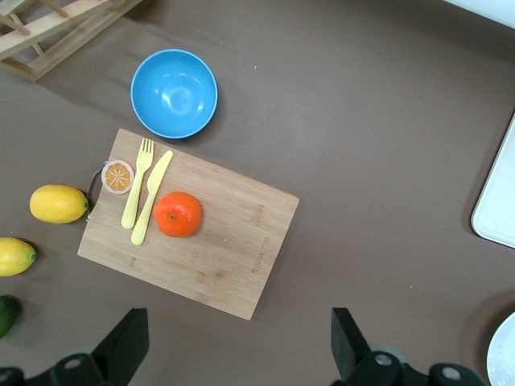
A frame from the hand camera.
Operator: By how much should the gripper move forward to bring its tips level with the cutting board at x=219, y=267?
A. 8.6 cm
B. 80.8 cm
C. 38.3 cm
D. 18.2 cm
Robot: C.
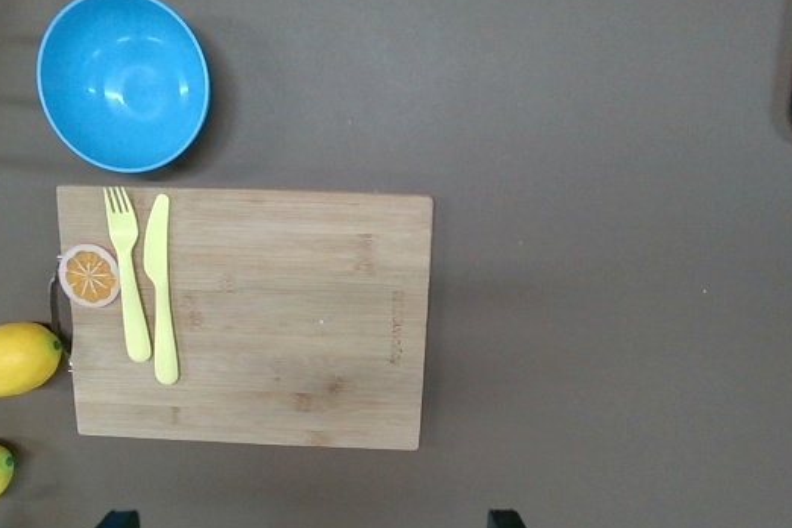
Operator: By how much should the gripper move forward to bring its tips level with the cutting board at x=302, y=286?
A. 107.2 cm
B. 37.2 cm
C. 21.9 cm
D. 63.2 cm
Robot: B.
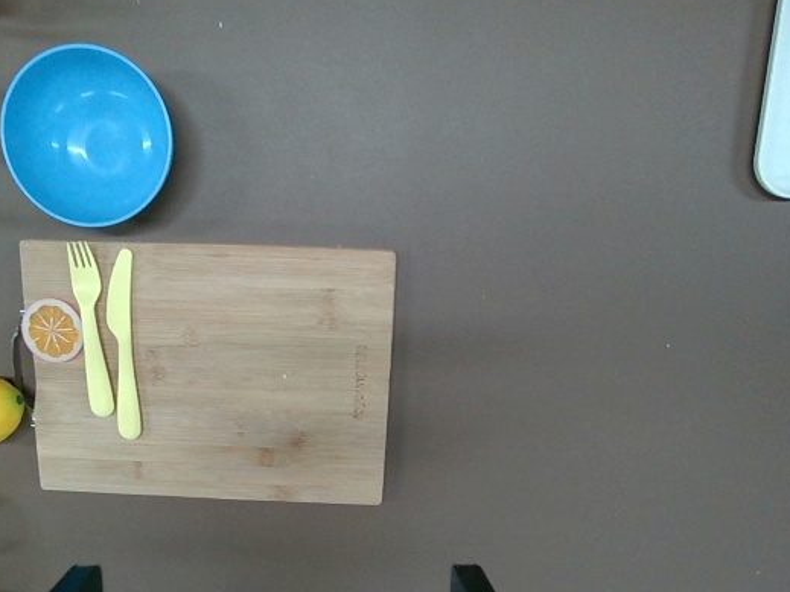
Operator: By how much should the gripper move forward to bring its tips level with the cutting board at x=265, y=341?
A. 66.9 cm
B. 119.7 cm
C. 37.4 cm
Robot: C.
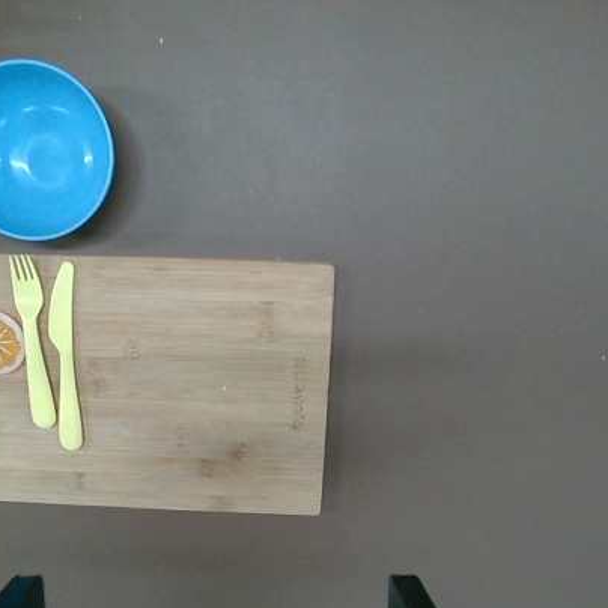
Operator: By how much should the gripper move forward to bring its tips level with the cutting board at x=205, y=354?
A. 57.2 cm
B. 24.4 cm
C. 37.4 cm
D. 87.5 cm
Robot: C.
